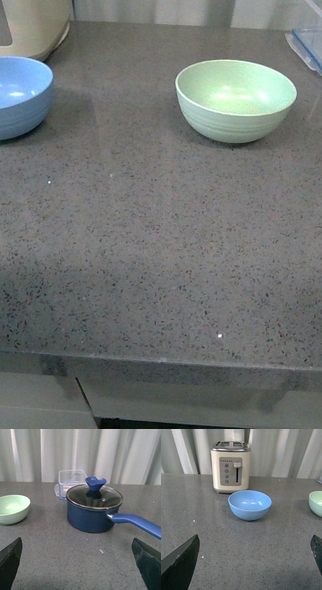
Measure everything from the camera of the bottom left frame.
Q: What lateral correction lines the TCP up with the navy pot seen at (90, 516) in m?
A: 0.064 meters to the right
Q: Is the navy pot seen at (90, 516) beyond where the jaws end up after a 0.11 meters advance along their pointing direction? True or false?
A: true
